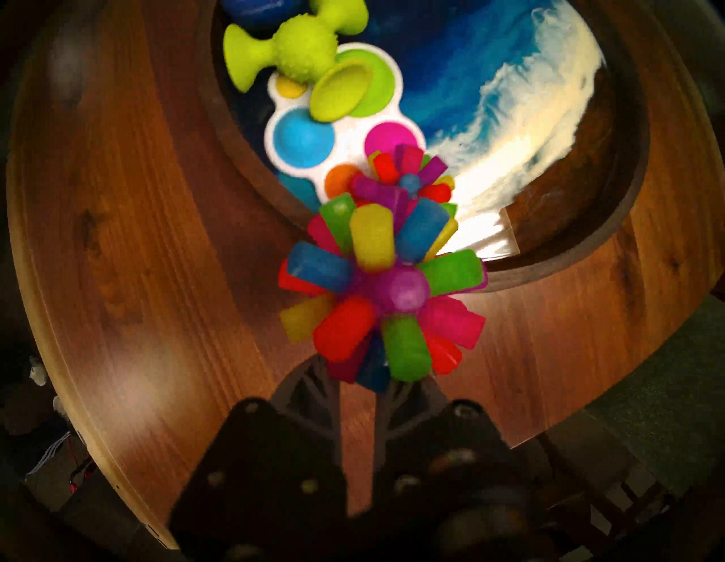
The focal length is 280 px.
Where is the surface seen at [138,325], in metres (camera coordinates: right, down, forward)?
(-0.204, 0.043, 0.232)

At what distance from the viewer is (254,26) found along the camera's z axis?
0.180 m

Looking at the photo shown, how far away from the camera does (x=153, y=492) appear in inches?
9.76

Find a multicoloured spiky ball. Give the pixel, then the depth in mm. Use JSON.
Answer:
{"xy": [386, 292], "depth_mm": 90}

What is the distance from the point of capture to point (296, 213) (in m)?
0.184

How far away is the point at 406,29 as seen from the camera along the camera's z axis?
210 millimetres

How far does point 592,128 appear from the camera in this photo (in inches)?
9.01

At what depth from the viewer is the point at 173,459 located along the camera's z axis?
9.69 inches

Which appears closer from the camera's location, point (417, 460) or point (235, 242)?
point (417, 460)

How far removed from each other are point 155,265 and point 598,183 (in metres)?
0.430

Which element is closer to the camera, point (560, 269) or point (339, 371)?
point (339, 371)

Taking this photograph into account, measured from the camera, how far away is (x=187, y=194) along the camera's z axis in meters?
0.224

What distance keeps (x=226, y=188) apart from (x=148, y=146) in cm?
8.7

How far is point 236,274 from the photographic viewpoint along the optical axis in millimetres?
234

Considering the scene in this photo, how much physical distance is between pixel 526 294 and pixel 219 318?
28.7 centimetres

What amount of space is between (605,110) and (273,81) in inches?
13.04

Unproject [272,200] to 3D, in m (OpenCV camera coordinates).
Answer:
(-0.057, -0.053, 0.182)

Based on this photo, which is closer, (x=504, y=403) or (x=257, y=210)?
(x=257, y=210)
